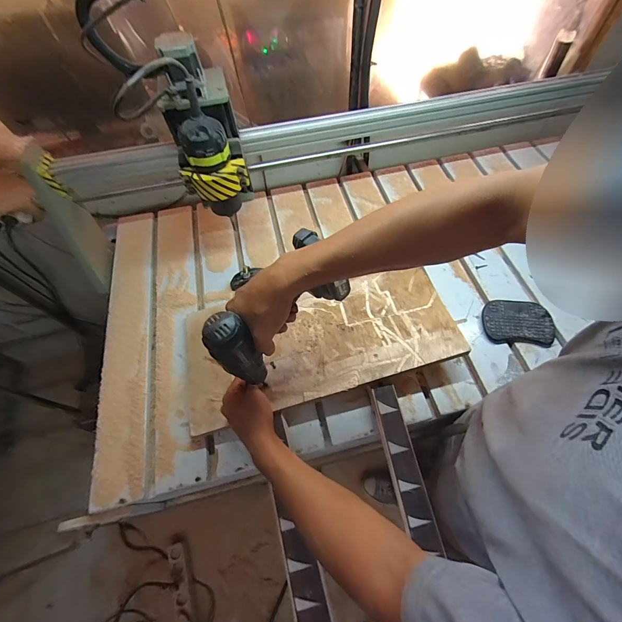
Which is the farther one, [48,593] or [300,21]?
[48,593]

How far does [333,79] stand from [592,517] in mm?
1218

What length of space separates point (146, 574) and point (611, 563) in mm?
1383

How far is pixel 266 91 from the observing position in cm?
105.2

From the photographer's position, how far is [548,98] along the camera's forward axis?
27.71 inches

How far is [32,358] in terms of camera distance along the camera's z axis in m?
1.527

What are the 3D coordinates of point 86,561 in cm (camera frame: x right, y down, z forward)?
(-80.8, 90.8, 115.8)

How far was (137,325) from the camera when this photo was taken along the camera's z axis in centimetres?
68.8

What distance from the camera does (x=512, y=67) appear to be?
97.9 centimetres

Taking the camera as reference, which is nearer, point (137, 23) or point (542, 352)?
point (542, 352)

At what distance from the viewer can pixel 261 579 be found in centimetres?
108.3

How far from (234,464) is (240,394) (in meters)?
0.147

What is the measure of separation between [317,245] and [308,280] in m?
0.042

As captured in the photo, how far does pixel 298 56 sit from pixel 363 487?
58.25 inches

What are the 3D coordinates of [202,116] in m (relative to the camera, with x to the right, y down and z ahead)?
(-0.177, -0.320, 0.524)

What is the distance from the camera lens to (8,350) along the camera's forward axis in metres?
1.423

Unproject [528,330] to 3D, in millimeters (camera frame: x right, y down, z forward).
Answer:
(445, 41, 612)

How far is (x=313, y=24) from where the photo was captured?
88.7cm

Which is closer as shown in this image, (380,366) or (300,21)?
(380,366)

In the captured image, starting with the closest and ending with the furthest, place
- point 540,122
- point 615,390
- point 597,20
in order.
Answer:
1. point 615,390
2. point 540,122
3. point 597,20

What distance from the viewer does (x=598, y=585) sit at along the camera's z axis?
0.157 m

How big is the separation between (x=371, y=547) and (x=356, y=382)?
262 millimetres

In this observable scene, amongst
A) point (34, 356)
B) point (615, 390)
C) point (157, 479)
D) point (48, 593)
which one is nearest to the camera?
point (615, 390)
